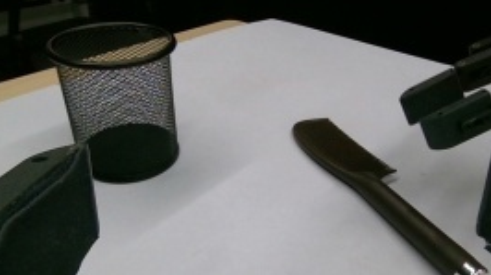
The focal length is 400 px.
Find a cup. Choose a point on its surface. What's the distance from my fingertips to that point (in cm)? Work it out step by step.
Where the fingertips would meet: at (297, 165), depth ≈ 11.2 cm
Cup: at (122, 85), depth ≈ 26.7 cm
Ahead = object depth - fingertip depth = 26.7 - 11.2 = 15.5 cm
Right of the fingertips ≈ -10.3 cm
Down from the fingertips ≈ -5.1 cm
Total distance = √(ahead² + right² + down²) = √(15.5² + (-10.3)² + (-5.1)²) = 19.3 cm
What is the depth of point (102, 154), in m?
0.297
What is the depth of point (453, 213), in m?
0.300
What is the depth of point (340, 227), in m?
0.281
